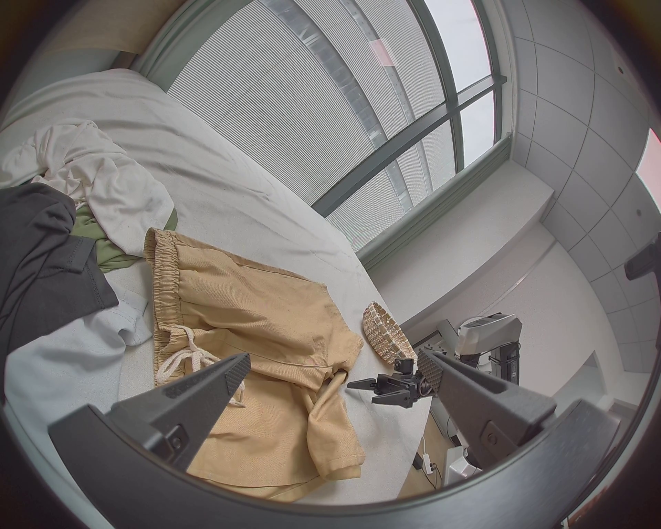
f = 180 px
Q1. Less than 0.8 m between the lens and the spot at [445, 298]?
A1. Nope.

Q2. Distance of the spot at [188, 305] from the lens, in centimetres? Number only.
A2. 16.4

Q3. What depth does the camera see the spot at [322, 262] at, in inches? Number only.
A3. 28.2

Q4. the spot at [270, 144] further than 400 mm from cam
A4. Yep.

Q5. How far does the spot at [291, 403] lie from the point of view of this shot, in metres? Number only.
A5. 0.223

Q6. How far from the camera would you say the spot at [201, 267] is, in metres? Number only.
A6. 0.193

